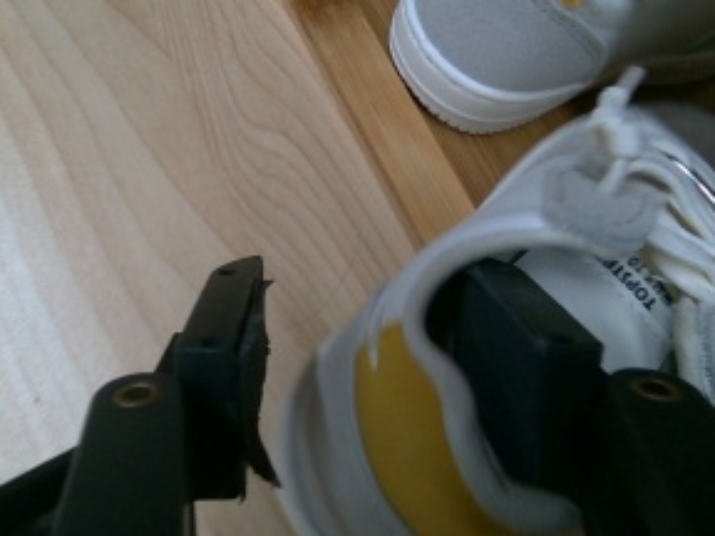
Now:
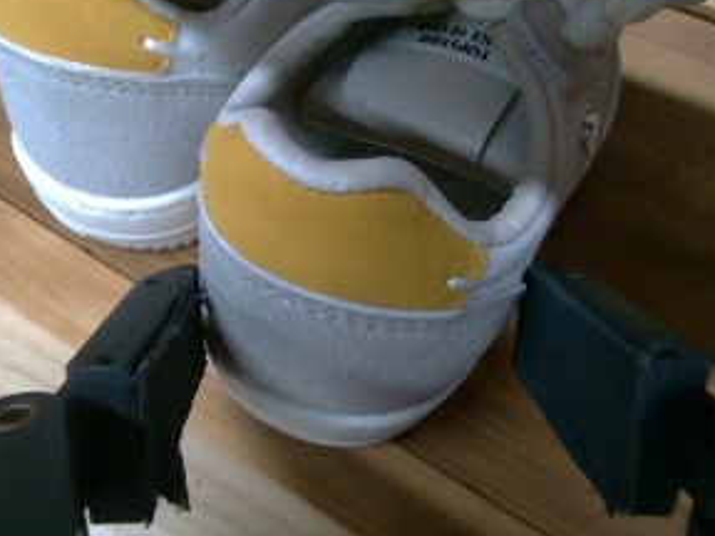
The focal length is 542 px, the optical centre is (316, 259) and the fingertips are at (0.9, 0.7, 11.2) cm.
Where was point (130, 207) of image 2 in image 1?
[458, 79]
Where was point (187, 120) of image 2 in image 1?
[550, 48]
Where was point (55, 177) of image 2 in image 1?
[426, 26]
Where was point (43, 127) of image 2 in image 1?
out of view
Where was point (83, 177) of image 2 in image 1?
[448, 39]
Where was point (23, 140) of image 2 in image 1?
out of view
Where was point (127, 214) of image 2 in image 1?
[452, 83]
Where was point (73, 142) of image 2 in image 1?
[467, 13]
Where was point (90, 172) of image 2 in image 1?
[457, 39]
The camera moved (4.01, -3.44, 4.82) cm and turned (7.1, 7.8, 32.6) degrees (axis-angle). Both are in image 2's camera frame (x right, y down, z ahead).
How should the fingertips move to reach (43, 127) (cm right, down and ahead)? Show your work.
Same point in image 1: out of view, so can't triangulate
Depth by eye ≈ 12.1 cm
Right of the camera = (x − centre x) × depth / focal length = (43 − 316) × 12.1 / 542 = -6.1 cm
Down from the camera = (y − centre y) × depth / focal length = (127 − 259) × 12.1 / 542 = -2.9 cm
Offset = (right, down, depth) − fingertips = (-6.1, -2.9, 12.1) − (0.9, 0.7, 11.2) = (-7.0, -3.6, 0.9) cm
Is that point where the fingertips would close? no
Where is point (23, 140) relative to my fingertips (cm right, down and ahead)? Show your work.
Same point in image 1: out of view, so can't triangulate
Depth by eye ≈ 13.0 cm
Right of the camera = (x − centre x) × depth / focal length = (23 − 316) × 13.0 / 542 = -7.0 cm
Down from the camera = (y − centre y) × depth / focal length = (140 − 259) × 13.0 / 542 = -2.9 cm
Offset = (right, down, depth) − fingertips = (-7.0, -2.9, 13.0) − (0.9, 0.7, 11.2) = (-7.9, -3.6, 1.8) cm
Is that point where the fingertips would close? no
